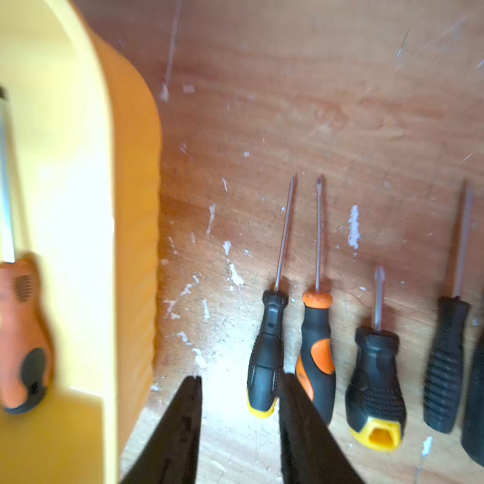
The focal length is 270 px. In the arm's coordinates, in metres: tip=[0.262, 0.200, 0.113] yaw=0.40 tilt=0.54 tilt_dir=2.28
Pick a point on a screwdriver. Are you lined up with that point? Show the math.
Screwdriver: pixel (21, 335)
Spot straight below the gripper: (264, 325)
Offset right in the picture: about -0.159 m
Offset up in the picture: about -0.008 m
Picture right, in the arm's axes = (cos(yaw), sin(yaw)) = (cos(0.40), sin(0.40)) = (0.921, 0.389)
Picture up, in the arm's axes = (-sin(yaw), cos(yaw)) = (-0.389, 0.921)
Move = offset right * picture right + offset up * picture up = -0.159 * (0.921, 0.389) + (-0.008) * (-0.389, 0.921) = (-0.143, -0.069) m
Goal = tip + move = (0.262, 0.200) + (-0.143, -0.069) = (0.119, 0.131) m
Distance to move = sqrt((-0.143)^2 + (-0.069)^2) = 0.159 m
Lined up (within 0.02 m)? 0.159 >= 0.02, so no
